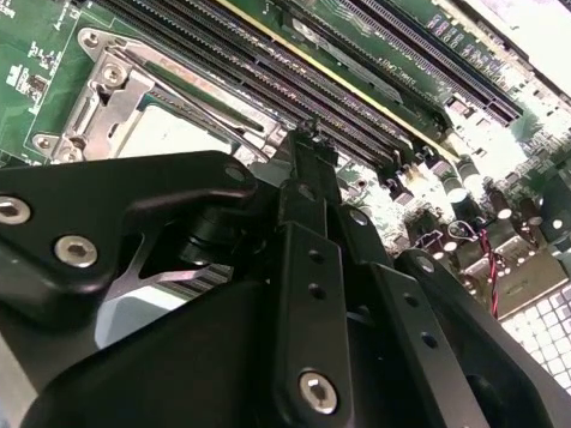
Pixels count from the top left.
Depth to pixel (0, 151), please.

20.1 cm

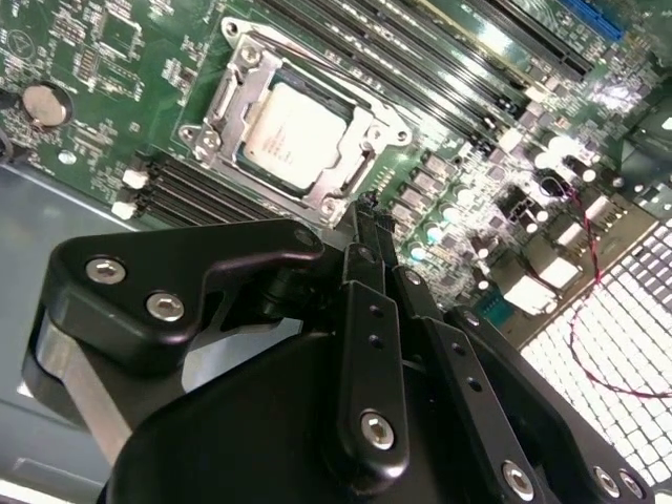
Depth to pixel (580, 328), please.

20.2 cm

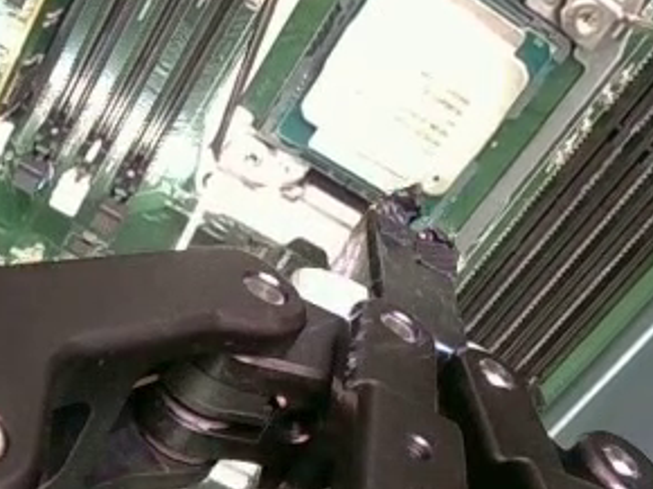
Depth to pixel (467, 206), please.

23.0 cm

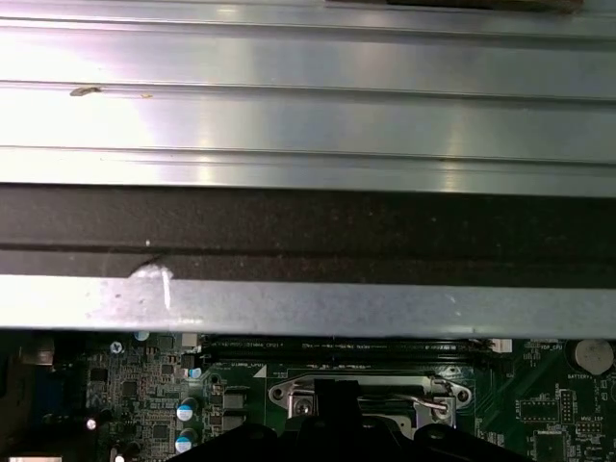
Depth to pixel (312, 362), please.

19.2 cm

